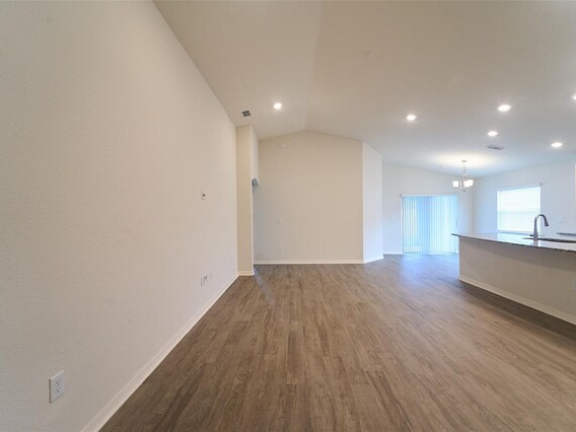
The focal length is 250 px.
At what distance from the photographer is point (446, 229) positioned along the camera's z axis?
8626 millimetres

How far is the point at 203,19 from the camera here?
8.02 ft

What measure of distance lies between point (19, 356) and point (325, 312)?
278 cm

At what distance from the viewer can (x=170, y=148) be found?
2466 mm

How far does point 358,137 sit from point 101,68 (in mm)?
5813

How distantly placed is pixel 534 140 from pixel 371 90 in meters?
3.54

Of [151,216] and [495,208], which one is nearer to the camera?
[151,216]

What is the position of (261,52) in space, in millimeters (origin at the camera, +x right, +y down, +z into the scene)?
(-323, -1985, 3094)

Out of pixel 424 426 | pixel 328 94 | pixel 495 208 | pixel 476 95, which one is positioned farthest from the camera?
pixel 495 208

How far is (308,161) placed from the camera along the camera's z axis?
6.73 m

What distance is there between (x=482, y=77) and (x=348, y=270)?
415 centimetres

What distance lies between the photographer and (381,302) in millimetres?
3612

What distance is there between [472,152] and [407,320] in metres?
5.07

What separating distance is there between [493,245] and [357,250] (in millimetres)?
3041

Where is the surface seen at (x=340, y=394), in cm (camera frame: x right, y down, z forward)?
(36, 123, 175)

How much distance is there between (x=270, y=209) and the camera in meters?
6.74

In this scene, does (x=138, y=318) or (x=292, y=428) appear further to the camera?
(x=138, y=318)

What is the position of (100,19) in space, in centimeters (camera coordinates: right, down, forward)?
(-114, -120, 157)

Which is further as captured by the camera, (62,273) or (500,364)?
(500,364)

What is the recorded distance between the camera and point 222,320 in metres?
3.05

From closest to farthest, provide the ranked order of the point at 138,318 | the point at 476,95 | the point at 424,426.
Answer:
the point at 424,426, the point at 138,318, the point at 476,95

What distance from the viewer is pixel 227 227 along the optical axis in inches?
180

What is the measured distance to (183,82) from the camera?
276cm
